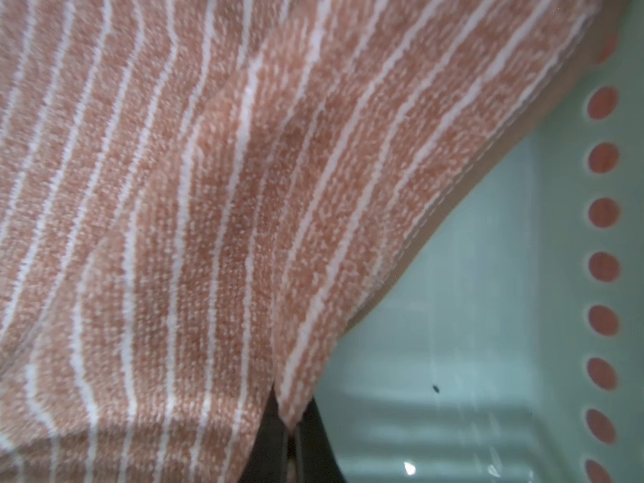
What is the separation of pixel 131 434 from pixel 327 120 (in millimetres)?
115

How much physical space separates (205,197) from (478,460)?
12.9 centimetres

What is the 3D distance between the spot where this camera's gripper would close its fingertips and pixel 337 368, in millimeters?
16

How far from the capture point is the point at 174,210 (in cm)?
7.7

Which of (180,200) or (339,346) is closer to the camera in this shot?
(180,200)

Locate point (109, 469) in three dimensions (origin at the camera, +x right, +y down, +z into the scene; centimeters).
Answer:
(-7.3, 7.3, 8.6)

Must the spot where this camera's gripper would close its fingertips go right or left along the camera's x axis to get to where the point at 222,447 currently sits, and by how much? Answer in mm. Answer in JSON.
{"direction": "left", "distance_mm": 25}

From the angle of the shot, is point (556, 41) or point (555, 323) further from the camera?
point (555, 323)

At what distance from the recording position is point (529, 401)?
10.5cm

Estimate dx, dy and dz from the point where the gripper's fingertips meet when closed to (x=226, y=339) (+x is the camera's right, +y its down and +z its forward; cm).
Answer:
(-2.5, -1.8, -0.4)

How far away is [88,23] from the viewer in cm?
8.2

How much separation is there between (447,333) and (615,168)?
0.213ft

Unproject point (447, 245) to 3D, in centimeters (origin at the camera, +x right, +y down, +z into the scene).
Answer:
(4.4, 0.1, 10.2)

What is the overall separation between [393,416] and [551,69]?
111 millimetres

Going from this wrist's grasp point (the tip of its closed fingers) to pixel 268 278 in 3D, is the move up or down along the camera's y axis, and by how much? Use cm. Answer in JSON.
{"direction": "up", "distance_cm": 3.8}

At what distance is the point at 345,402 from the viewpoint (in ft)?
0.330

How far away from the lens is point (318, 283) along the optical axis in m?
0.085

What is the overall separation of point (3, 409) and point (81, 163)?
77 mm

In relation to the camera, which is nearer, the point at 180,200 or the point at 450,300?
the point at 180,200

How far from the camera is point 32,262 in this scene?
0.273ft

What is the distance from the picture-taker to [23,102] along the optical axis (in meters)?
0.082

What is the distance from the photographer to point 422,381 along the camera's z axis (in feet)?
0.337

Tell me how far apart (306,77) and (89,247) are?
0.087 meters

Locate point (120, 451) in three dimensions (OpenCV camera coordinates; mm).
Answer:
(-69, 67, 86)

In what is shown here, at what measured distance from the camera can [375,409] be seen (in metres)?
0.101
